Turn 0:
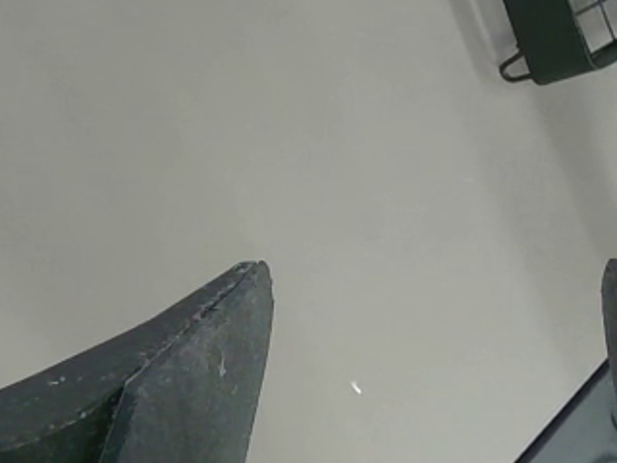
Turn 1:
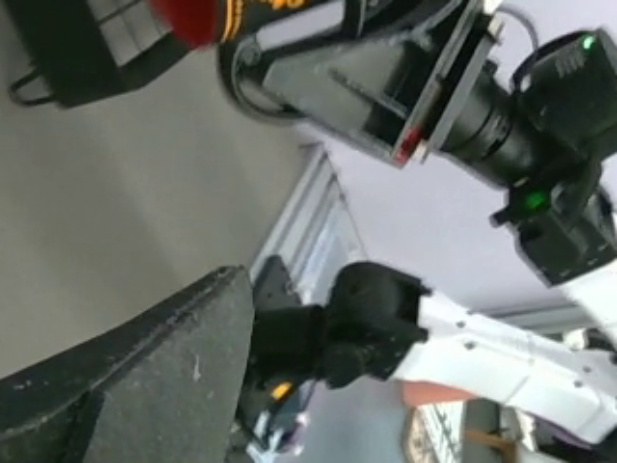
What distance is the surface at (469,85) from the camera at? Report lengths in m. 0.391
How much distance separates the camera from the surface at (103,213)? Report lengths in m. 0.518
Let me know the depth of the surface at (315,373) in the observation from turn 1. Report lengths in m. 0.623
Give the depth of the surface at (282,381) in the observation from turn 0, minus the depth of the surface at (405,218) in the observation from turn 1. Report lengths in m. -0.534
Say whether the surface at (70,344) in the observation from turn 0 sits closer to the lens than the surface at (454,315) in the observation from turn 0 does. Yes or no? yes
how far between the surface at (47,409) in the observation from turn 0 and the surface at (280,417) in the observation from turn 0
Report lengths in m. 0.333
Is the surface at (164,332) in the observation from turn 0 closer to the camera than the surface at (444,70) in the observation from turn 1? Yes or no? yes
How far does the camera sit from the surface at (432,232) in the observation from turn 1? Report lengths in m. 0.944
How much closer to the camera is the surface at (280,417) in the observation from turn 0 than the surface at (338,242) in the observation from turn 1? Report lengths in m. 0.483
